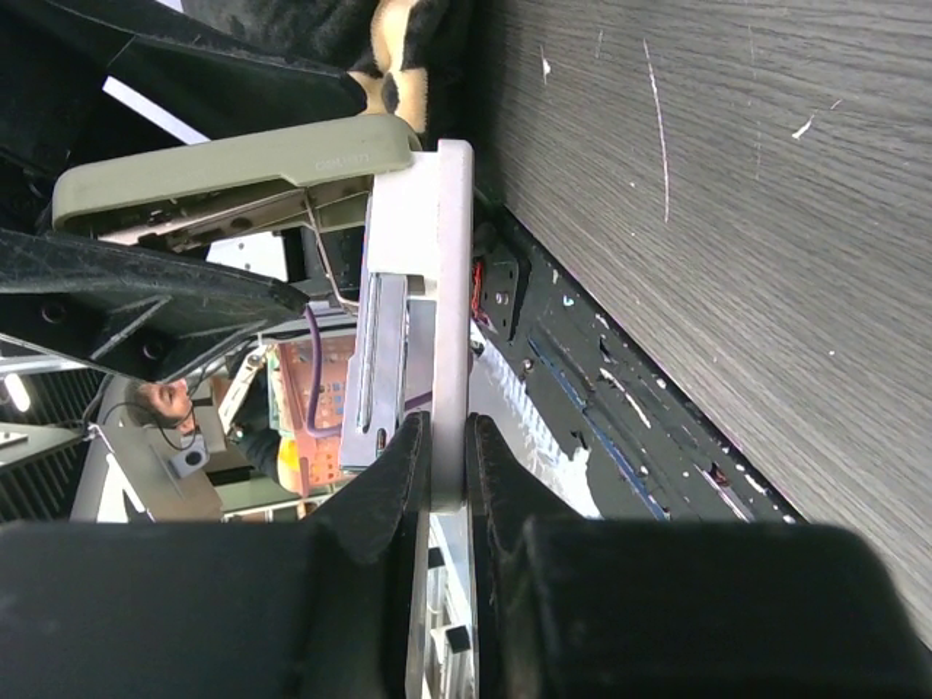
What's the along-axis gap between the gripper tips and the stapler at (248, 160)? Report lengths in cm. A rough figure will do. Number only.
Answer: 6
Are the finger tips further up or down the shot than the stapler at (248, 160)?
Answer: down
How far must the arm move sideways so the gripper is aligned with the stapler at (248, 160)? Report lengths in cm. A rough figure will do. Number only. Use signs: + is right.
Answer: -5
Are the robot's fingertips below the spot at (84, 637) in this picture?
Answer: no
